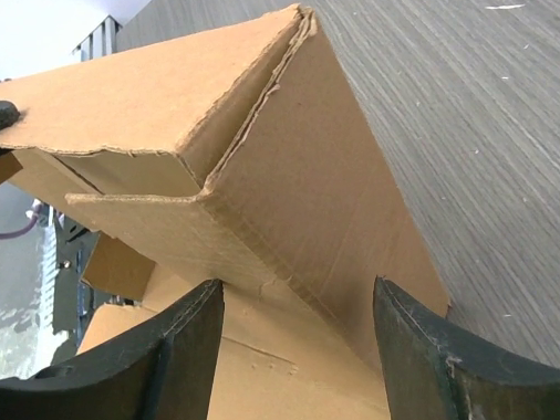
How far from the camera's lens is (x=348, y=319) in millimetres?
145

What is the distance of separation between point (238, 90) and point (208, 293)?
61 mm

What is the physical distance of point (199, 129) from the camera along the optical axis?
0.09 m

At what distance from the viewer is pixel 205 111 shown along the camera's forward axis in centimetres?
9.4

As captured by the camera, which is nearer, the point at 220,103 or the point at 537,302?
the point at 220,103

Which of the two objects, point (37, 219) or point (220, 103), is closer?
point (220, 103)

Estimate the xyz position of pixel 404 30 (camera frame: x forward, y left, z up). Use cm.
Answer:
(34.2, -9.8, 14.0)

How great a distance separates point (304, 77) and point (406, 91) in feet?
0.74

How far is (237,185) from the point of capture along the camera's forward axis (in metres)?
0.10

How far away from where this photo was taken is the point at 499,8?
30.0 centimetres

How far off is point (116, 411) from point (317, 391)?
8.34 inches

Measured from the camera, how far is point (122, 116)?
0.12m

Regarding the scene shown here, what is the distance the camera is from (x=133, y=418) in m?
0.07

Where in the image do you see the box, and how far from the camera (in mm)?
[318, 207], 124 mm

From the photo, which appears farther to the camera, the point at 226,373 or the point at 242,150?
the point at 226,373

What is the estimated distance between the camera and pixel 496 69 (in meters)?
0.28

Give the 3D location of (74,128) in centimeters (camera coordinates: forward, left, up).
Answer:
(12.4, 5.7, 2.2)

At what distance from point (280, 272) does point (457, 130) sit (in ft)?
0.69
